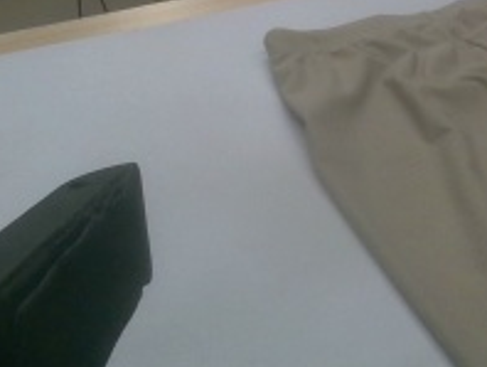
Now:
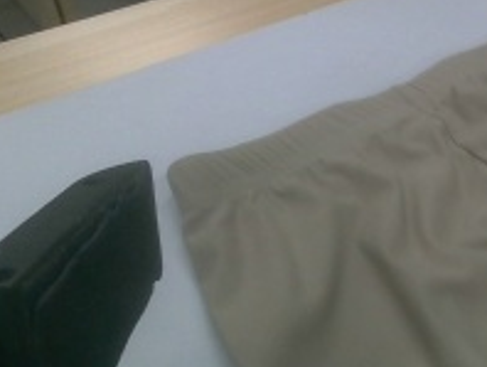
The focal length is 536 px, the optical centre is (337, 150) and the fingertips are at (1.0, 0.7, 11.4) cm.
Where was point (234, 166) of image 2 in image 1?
[306, 37]
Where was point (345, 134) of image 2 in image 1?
[381, 29]
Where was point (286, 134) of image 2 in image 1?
[342, 27]
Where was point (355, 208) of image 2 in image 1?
[383, 63]
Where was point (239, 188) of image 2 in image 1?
[308, 48]
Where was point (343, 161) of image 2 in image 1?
[378, 40]
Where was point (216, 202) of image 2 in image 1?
[293, 51]
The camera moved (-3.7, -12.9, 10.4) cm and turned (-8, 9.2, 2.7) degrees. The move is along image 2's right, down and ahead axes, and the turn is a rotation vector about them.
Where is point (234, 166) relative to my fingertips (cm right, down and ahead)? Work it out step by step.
In image 1: (306, 37)
Lens distortion: small
Without the rotation = (306, 37) rotated by (8, -9.2, -2.7) degrees = (207, -44)
Shift in y = -44 - 166 = -210 px
Pixels from centre = -44 - 150 = -194 px
Depth = (focal length * move down - pixels from centre * move ahead) / shift = (536 * (-12.9) - (-194) * 10.4) / (-210) = (-6914.4 - (-2017.6)) / (-210) = -4896.8 / (-210) = 23.3 cm
Right of the camera = (x - centre x) * depth / focal length = (234 - 337) * 23.3 / 536 = -4.5 cm
Down from the camera = (y - centre y) * depth / focal length = (166 - 150) * 23.3 / 536 = 0.7 cm
Offset = (right, down, depth) - fingertips = (-4.5, 0.7, 23.3) - (1.0, 0.7, 11.4) = (-5.5, 0.0, 11.9) cm
Is that point where the fingertips would close? no
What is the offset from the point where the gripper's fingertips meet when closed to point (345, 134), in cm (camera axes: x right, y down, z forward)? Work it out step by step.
In image 1: (381, 29)
Lens distortion: small
Without the rotation = (381, 29) rotated by (8, -9.2, -2.7) degrees = (287, -53)
Shift in y = -53 - 134 = -187 px
Pixels from centre = -53 - 150 = -203 px
Depth = (focal length * move down - pixels from centre * move ahead) / shift = (536 * (-12.9) - (-203) * 10.4) / (-187) = (-6914.4 - (-2111.2)) / (-187) = -4803.2 / (-187) = 25.7 cm
Right of the camera = (x - centre x) * depth / focal length = (345 - 337) * 25.7 / 536 = 0.4 cm
Down from the camera = (y - centre y) * depth / focal length = (134 - 150) * 25.7 / 536 = -0.8 cm
Offset = (right, down, depth) - fingertips = (0.4, -0.8, 25.7) - (1.0, 0.7, 11.4) = (-0.6, -1.5, 14.3) cm
Is that point where the fingertips would close? no
